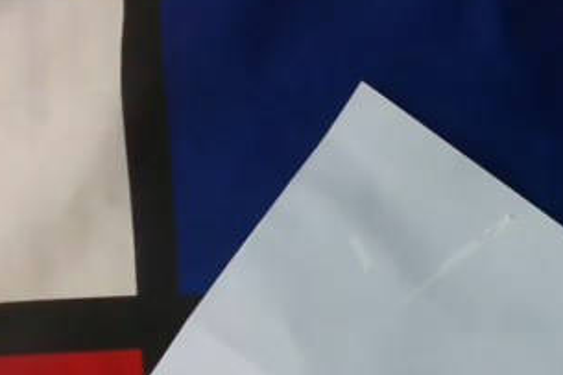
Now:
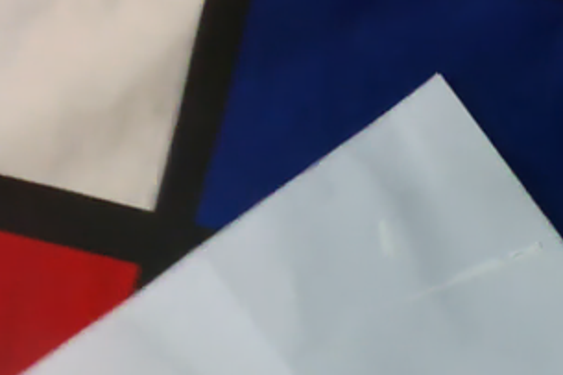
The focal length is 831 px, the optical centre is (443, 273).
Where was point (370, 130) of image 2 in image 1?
[315, 154]
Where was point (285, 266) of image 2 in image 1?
[275, 309]
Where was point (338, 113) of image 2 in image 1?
[280, 148]
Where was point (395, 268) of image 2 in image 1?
[380, 278]
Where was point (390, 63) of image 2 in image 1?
[315, 85]
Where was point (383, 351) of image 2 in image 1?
[392, 361]
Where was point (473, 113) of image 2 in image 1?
[408, 106]
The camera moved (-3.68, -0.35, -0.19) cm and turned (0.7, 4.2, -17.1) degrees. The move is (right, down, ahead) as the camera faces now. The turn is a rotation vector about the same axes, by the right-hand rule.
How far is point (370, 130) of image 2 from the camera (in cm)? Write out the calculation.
Same point in image 1: (315, 154)
Lens distortion: small
Corrected for the turn = (315, 154) rotated by (-0.7, -4.2, 17.1) degrees = (293, 121)
Disparity in x = 293 - 370 = -77 px
Pixels from centre = 293 - 443 = -150 px
Depth = (focal length * move right - pixels from centre * move ahead) / disparity = (831 * (-3.68) - (-150) * (-0.19)) / (-77) = (-3058.08 - 28.5) / (-77) = -3086.58 / (-77) = 40.1 cm
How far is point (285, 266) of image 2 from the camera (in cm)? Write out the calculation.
Same point in image 1: (275, 309)
Lens distortion: small
Corrected for the turn = (275, 309) rotated by (-0.7, -4.2, 17.1) degrees = (207, 259)
Disparity in x = 207 - 285 = -78 px
Pixels from centre = 207 - 443 = -236 px
Depth = (focal length * move right - pixels from centre * move ahead) / disparity = (831 * (-3.68) - (-236) * (-0.19)) / (-78) = (-3058.08 - 44.84) / (-78) = -3102.92 / (-78) = 39.8 cm
